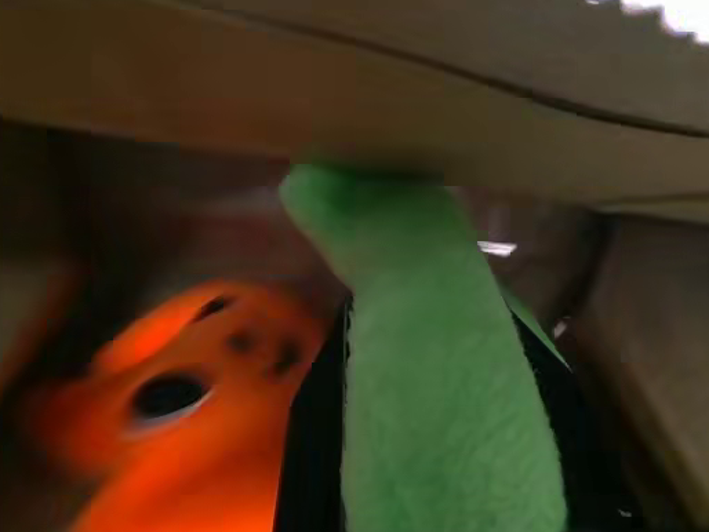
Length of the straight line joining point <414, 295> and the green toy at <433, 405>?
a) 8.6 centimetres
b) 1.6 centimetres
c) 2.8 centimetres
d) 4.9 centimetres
b
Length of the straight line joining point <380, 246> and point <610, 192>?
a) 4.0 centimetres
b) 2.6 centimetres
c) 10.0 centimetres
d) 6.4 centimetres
a
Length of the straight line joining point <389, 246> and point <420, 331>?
1.7 centimetres.
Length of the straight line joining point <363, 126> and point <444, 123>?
1.1 centimetres.
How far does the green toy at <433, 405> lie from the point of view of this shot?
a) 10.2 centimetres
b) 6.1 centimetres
b
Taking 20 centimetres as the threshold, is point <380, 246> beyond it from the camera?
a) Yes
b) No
b
